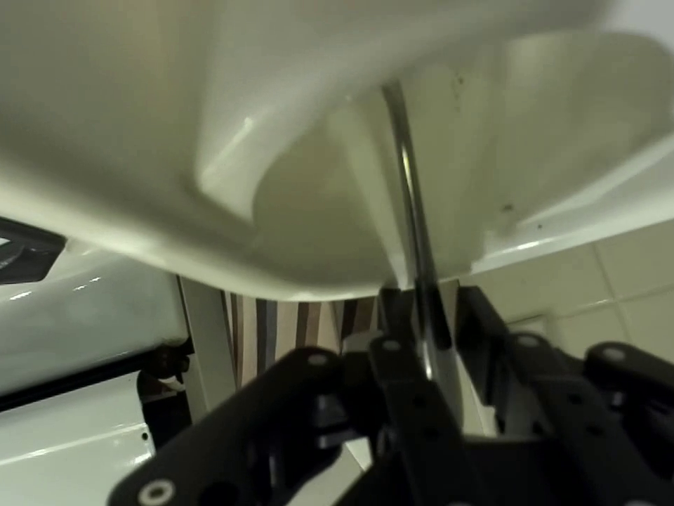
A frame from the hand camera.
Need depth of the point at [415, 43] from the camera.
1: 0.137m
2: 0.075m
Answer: 2
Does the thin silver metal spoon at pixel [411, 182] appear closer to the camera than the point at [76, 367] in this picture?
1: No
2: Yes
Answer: 2
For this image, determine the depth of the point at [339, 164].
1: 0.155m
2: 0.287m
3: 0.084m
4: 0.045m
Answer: 1
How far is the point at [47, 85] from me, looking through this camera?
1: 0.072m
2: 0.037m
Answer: 1
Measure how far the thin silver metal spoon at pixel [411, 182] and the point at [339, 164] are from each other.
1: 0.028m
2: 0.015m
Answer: 1
